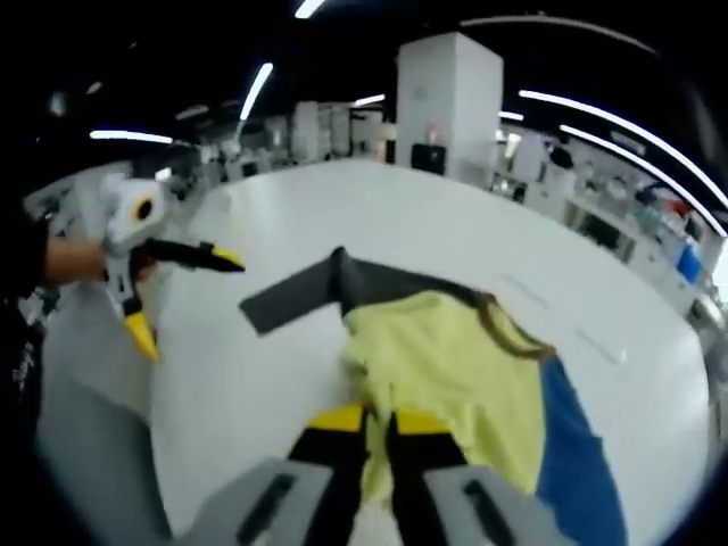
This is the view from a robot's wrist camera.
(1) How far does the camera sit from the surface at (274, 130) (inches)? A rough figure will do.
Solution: About 170 in.
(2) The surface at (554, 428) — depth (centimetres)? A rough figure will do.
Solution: About 16 cm.
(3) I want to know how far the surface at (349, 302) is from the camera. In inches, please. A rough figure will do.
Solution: About 12 in.
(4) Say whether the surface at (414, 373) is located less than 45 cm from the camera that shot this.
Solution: Yes.
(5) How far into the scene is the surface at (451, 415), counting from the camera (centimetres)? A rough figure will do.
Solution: About 19 cm.
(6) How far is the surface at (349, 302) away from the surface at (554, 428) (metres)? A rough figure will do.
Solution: About 0.29 m.
